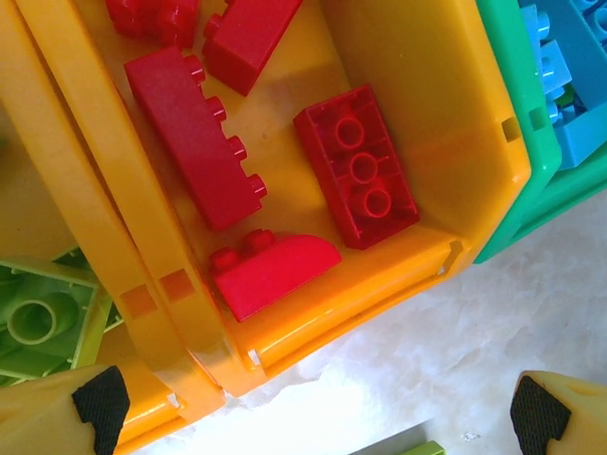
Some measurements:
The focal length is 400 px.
> What is the depth gap between the gripper fingertips and the containers at column 441, row 256, along the approach direction only? Give it in cm. No need to be exact.
about 8 centimeters
> hand lined up w/ the containers at column 441, row 256 to within 2.5 centimeters?
no
